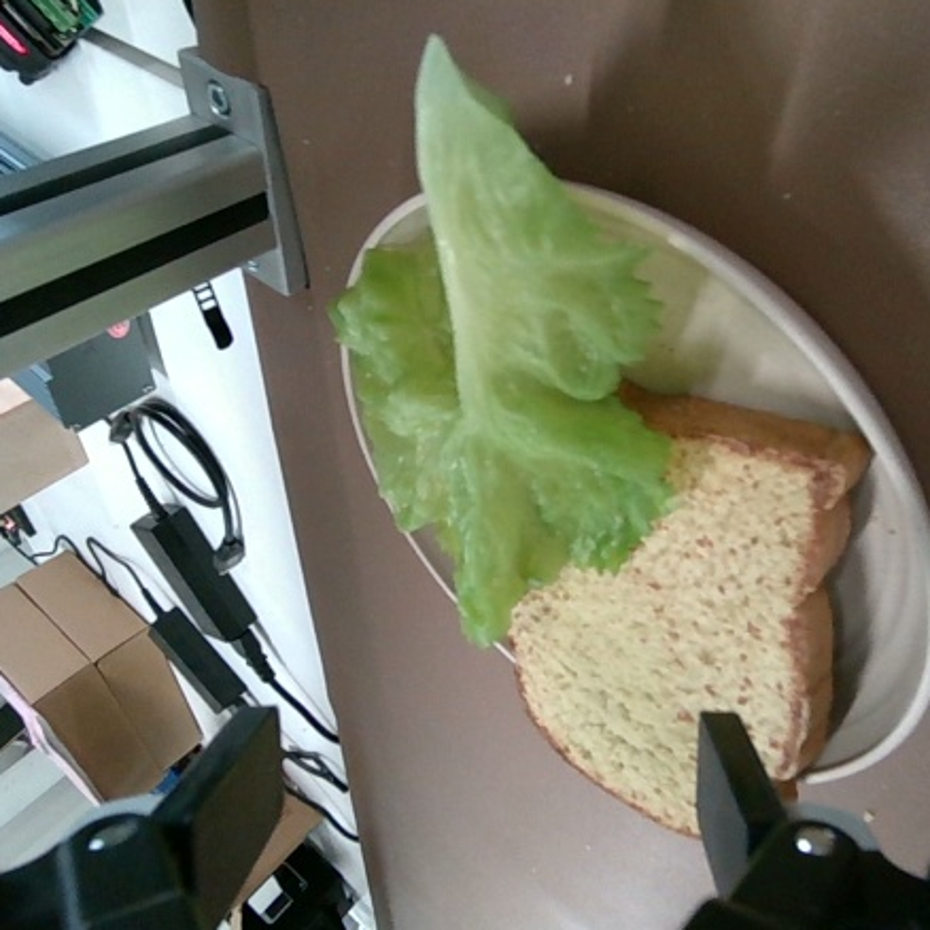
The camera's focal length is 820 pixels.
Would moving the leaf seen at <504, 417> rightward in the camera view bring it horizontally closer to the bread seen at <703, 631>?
Yes
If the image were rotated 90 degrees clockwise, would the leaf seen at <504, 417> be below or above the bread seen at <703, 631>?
Above
